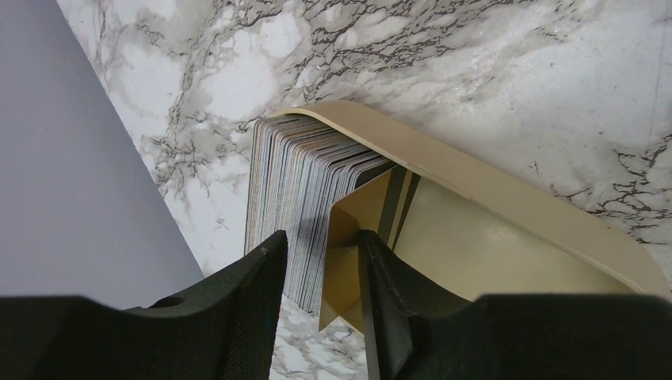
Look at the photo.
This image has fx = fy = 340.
The range from the camera to the spot at (479, 45) is 14.0 centimetres.
The range from the camera to the spot at (68, 193) is 35.0 centimetres.
The range from the camera to the spot at (349, 97) is 18.5 centimetres.
The range from the camera to the spot at (429, 205) is 17.6 centimetres.
The range from the camera to the spot at (311, 272) is 15.5 centimetres.
The range from the camera to the spot at (194, 23) is 24.1 centimetres.
The spot at (173, 40) appears at a camera distance of 26.2 centimetres.
